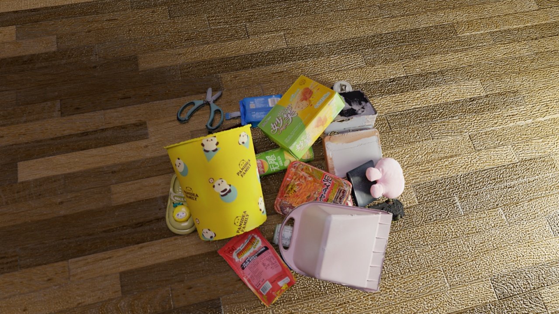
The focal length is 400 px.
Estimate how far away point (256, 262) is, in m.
1.04
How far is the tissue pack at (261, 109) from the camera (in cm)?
125.4
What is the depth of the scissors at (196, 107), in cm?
125.4
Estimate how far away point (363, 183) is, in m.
1.17
